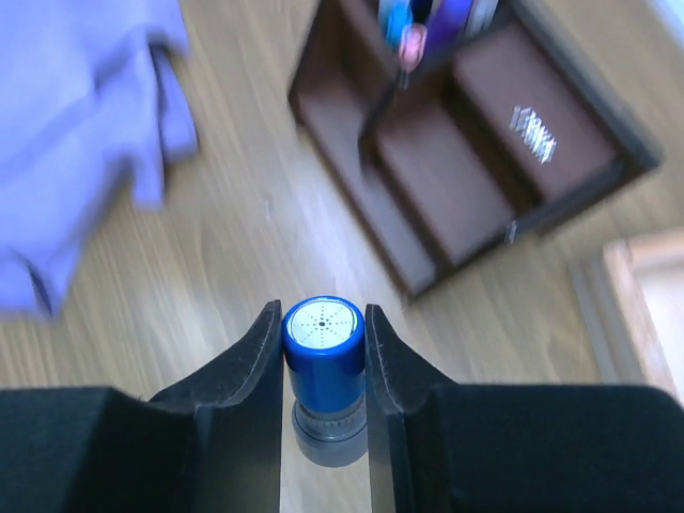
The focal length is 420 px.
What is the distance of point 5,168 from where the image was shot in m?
0.351

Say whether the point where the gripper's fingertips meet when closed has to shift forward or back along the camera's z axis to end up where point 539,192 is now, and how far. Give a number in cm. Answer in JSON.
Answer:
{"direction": "forward", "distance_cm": 6.8}

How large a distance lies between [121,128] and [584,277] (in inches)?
14.60

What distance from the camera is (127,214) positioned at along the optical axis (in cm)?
35.2

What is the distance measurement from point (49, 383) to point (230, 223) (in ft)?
0.612

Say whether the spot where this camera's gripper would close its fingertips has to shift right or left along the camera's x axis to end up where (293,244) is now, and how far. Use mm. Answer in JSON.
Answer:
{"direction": "left", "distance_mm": 36}

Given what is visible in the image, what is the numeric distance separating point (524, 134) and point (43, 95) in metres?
0.395

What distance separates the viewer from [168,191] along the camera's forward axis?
356 mm

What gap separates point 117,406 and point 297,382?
0.094m

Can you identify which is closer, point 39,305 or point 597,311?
point 597,311

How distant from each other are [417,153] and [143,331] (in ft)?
0.816

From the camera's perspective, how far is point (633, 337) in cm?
27.1

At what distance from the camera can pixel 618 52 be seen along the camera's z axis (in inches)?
14.86

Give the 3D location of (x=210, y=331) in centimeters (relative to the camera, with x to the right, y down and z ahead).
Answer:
(-10.6, 5.8, 33.0)

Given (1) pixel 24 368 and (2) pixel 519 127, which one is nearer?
(2) pixel 519 127

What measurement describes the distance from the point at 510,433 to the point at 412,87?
0.228 meters

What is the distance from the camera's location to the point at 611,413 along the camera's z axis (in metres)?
0.033

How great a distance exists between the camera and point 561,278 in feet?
1.093

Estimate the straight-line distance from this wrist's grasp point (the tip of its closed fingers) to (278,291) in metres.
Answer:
0.192

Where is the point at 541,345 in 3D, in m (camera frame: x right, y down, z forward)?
(0.152, 0.067, 0.322)

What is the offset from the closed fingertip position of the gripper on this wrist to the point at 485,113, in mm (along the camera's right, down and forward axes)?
(83, -99, 78)

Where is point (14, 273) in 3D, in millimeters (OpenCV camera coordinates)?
(-264, 11, 331)

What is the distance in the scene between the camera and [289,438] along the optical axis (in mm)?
312

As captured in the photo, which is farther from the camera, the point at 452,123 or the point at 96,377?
the point at 96,377

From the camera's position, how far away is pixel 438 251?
0.260 m

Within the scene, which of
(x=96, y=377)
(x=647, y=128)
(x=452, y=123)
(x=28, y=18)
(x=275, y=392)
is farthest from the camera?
(x=28, y=18)

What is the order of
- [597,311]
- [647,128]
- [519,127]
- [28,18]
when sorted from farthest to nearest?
[28,18] > [647,128] > [597,311] > [519,127]
